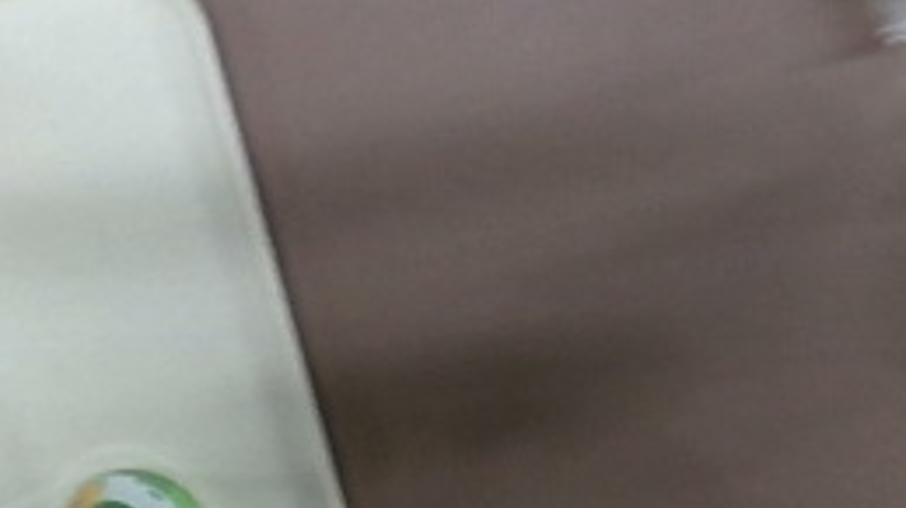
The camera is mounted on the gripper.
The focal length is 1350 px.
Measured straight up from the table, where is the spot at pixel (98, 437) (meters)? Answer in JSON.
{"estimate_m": 0.000}

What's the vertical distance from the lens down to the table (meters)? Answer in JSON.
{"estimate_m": 0.425}

